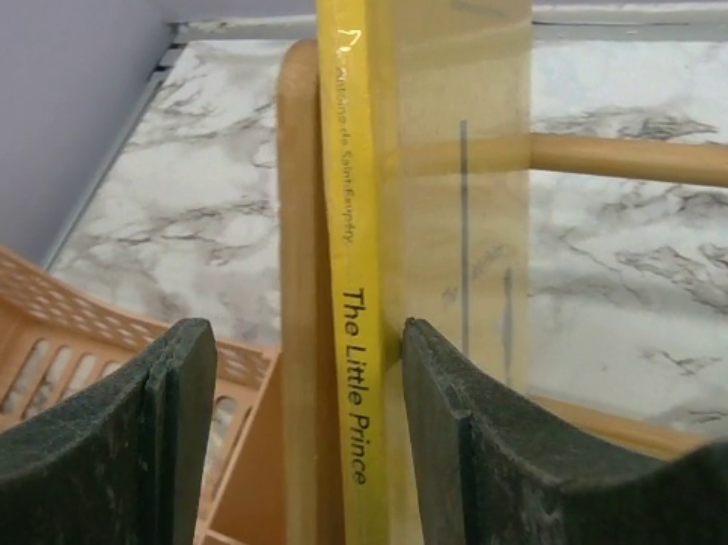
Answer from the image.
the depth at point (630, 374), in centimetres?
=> Maybe 33.6cm.
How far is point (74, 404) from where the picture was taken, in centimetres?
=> Its depth is about 9.4cm.
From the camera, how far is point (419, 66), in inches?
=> 6.2in from the camera.
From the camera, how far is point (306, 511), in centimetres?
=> Maybe 18.7cm.
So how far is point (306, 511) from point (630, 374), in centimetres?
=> 21.2cm or so.
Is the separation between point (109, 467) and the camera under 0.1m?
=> yes
